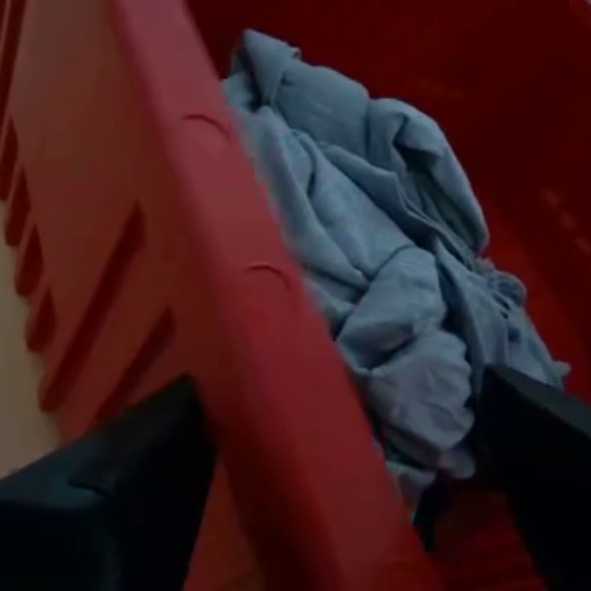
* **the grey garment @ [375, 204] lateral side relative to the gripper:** Right.
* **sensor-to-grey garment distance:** 29 centimeters.
